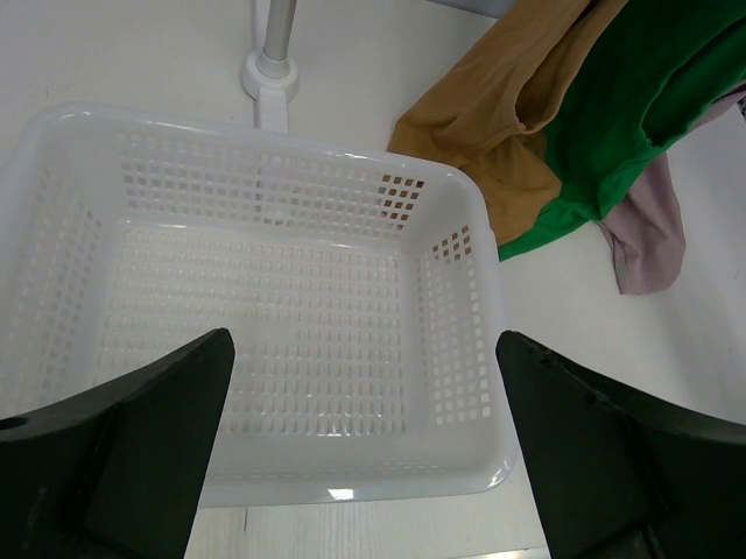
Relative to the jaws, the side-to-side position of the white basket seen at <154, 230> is 7.8 inches to the left.
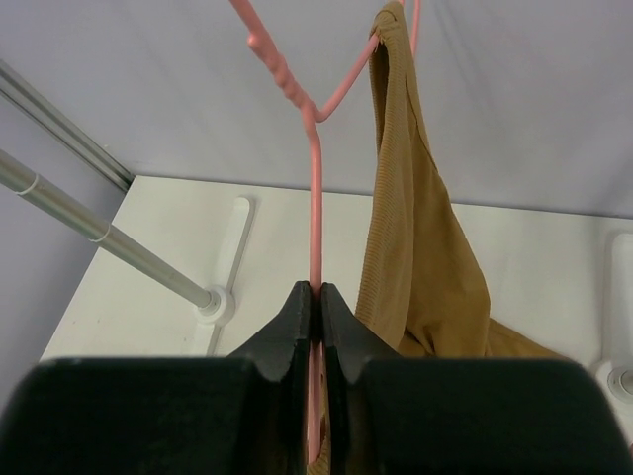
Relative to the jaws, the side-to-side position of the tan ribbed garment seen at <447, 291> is 4.4 inches to the right.
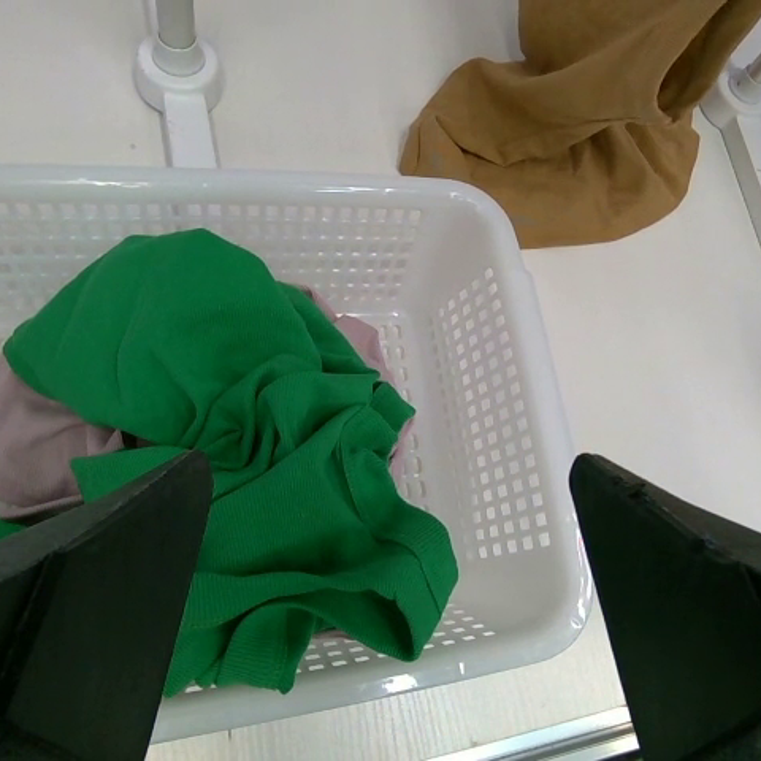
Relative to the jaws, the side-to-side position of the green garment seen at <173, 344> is 4.2 inches to the left.
